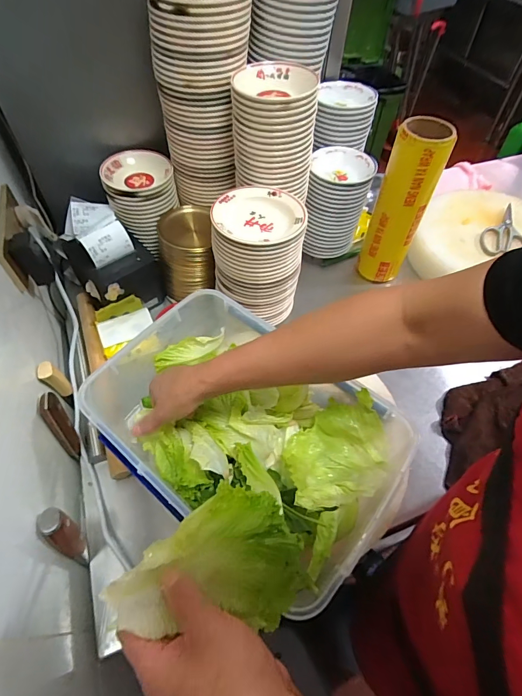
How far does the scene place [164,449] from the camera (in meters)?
0.471

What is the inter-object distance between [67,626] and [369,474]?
388 millimetres

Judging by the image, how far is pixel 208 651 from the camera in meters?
0.237

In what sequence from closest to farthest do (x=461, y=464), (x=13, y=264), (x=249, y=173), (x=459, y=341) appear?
(x=459, y=341), (x=13, y=264), (x=461, y=464), (x=249, y=173)

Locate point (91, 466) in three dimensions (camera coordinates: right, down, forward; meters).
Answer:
(-0.255, 0.178, 0.568)

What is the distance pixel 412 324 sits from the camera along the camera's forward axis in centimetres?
33.0

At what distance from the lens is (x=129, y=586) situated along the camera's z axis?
0.855ft

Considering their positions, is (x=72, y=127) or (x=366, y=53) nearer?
(x=72, y=127)

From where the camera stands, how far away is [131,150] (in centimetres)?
69.2

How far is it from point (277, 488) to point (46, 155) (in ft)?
2.812

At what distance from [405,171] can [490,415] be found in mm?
420

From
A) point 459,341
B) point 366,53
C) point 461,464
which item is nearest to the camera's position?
point 459,341

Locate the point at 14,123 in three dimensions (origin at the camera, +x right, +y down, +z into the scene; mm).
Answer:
(-507, -462, 753)

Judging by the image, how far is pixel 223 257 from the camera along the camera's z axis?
22.96 inches

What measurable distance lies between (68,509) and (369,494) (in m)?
0.400

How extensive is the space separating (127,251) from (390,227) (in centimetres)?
48.4

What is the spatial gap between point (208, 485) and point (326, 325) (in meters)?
0.249

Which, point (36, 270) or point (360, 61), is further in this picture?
point (360, 61)

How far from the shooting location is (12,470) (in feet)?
1.439

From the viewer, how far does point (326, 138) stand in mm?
720

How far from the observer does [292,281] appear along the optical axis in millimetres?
634

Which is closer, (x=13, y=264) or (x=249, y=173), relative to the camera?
(x=13, y=264)

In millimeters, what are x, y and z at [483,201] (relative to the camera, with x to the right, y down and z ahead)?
(509, -336, 849)
